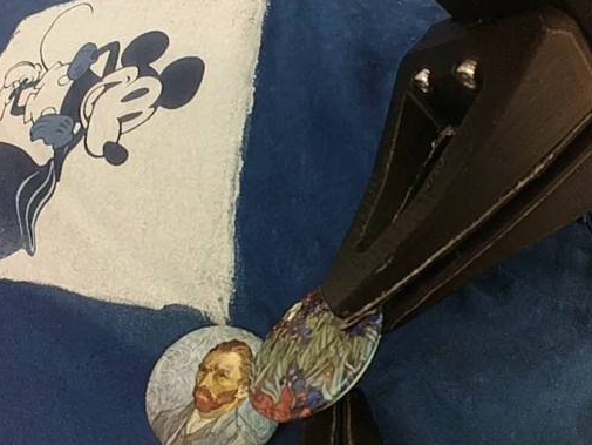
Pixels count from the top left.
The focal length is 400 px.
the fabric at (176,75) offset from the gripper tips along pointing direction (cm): 11
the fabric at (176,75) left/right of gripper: left
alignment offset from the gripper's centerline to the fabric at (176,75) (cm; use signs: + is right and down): [-8, -7]
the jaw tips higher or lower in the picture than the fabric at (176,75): lower
